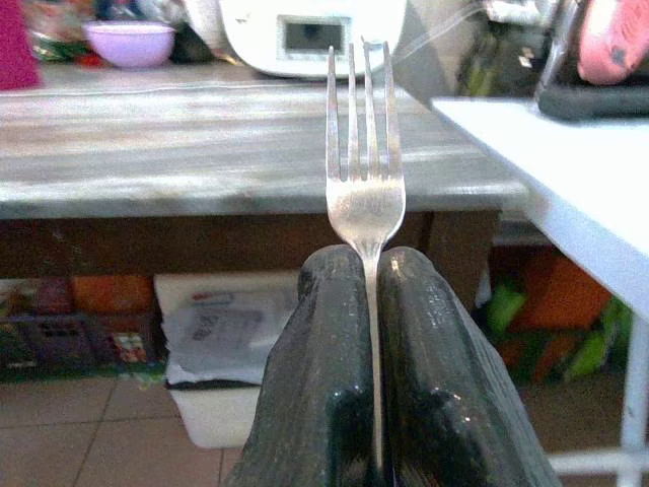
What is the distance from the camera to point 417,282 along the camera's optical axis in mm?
76

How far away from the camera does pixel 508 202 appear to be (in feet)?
1.116

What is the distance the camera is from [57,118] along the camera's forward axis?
1.422ft

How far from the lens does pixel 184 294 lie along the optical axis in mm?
877

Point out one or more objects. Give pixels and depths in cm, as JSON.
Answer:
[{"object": "fork", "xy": [364, 183], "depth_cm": 11.9}]

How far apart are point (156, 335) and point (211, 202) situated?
802 millimetres

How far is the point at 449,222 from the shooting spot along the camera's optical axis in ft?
1.150

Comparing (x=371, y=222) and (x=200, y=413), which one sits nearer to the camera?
(x=371, y=222)

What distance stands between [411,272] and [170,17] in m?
0.877

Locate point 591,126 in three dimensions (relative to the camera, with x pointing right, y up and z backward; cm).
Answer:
(35.5, 14.8, -54.0)

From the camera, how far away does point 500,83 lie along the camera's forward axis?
2.623 ft

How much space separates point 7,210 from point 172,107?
0.803ft

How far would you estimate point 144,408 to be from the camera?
928 millimetres

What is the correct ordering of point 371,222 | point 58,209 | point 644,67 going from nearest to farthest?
1. point 371,222
2. point 58,209
3. point 644,67

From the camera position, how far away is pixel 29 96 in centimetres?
51.1

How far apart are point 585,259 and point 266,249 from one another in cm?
25.6

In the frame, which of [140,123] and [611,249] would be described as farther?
[140,123]

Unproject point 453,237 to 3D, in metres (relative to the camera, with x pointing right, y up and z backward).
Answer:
(0.115, 0.000, -0.363)
